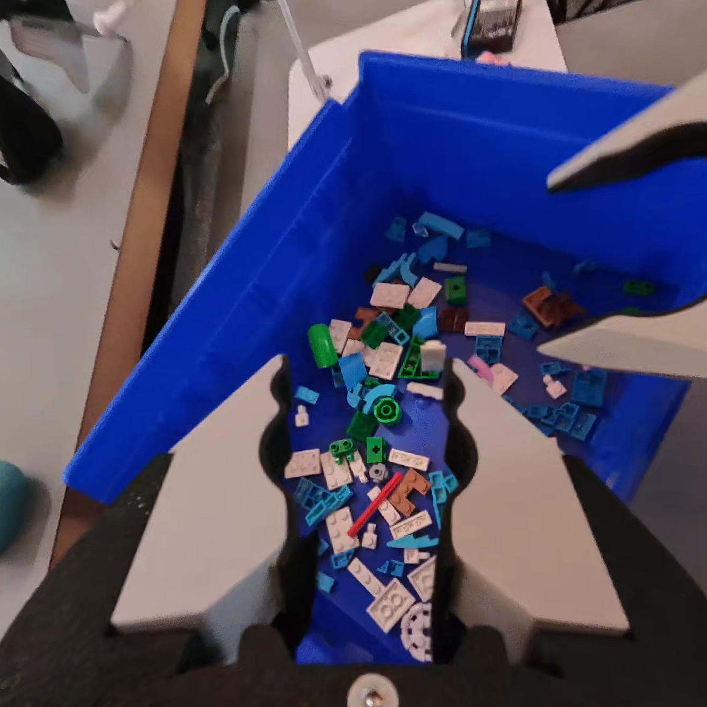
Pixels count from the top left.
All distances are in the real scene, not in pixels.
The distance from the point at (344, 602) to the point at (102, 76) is 0.47 m.
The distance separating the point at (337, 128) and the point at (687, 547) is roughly 0.29 m.
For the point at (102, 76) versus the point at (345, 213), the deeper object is the point at (102, 76).
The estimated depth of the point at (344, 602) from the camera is 0.23 m.
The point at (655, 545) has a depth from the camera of 0.07 m.
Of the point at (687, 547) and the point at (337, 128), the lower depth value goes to the point at (687, 547).
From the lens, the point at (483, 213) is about 0.30 m away.
